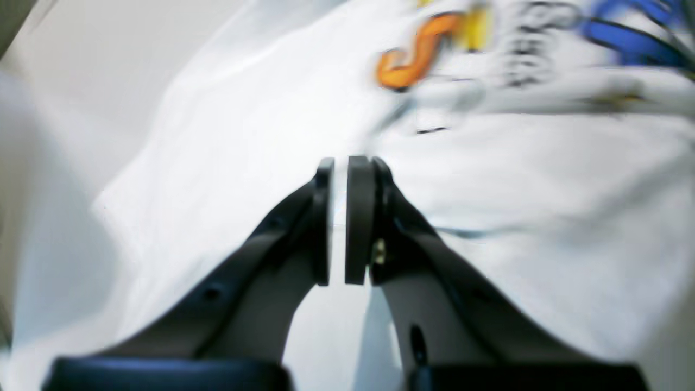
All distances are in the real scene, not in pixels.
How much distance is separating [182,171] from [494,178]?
0.269 metres

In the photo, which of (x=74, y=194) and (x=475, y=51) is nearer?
(x=475, y=51)

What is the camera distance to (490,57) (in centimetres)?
21.2

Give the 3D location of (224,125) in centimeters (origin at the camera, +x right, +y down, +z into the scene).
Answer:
(-12.1, -6.9, 27.7)

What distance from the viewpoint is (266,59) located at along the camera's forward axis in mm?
281

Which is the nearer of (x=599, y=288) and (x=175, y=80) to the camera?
(x=599, y=288)

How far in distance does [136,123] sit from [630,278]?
433mm

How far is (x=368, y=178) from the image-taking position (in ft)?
0.319

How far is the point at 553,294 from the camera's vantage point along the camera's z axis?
0.168 meters

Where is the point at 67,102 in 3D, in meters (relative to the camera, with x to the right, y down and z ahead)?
(-0.360, -0.121, 0.365)

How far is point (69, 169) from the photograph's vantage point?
0.329 meters

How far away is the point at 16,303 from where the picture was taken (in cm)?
30.5

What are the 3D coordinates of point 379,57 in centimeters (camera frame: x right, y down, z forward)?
(2.1, -11.6, 24.2)

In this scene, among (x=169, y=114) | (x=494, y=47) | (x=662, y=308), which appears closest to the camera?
(x=662, y=308)

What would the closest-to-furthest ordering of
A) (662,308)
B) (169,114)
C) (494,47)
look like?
(662,308) < (494,47) < (169,114)

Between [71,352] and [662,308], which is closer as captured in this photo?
[662,308]

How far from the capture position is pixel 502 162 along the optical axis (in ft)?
0.636

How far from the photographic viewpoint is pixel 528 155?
190 mm

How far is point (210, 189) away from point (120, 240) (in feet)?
0.355

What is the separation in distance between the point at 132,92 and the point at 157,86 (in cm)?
3.6

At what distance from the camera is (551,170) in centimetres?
18.4

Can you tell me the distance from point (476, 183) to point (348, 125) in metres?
0.107

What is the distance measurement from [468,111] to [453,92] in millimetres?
19
